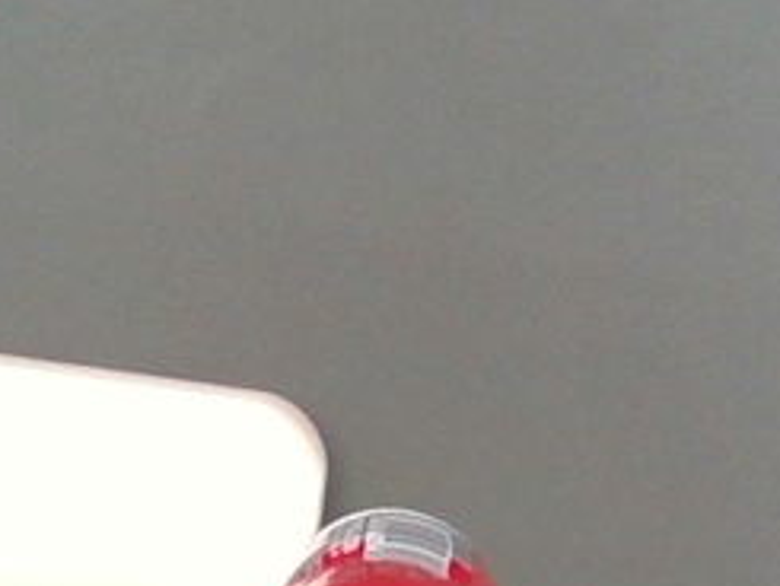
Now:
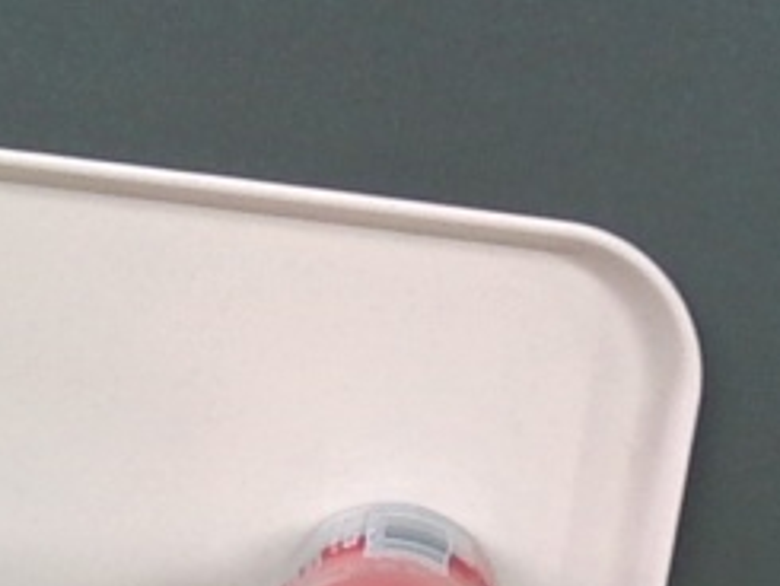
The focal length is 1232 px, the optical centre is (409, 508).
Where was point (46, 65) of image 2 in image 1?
[11, 313]
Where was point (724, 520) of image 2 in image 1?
hidden
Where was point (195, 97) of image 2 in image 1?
[84, 329]
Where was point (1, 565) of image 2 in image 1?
out of view
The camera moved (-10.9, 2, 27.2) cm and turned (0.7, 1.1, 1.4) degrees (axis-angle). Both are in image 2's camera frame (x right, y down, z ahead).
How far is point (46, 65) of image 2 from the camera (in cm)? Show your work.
In image 1: (11, 313)
Lens distortion: small
Without the rotation = (11, 313) rotated by (-0.7, -1.1, -1.4) degrees = (-19, 337)
Shift in y = 337 - 65 = 272 px
Pixels from centre = 337 - 508 = -171 px
Depth = (focal length * move down - pixels from centre * move ahead) / shift = (1232 * 2 - (-171) * 27.2) / 272 = (2464 - (-4651.2)) / 272 = 7115.2 / 272 = 26.2 cm
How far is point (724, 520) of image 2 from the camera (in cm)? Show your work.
In image 1: hidden, so can't triangulate
Depth by eye: about 29.2 cm
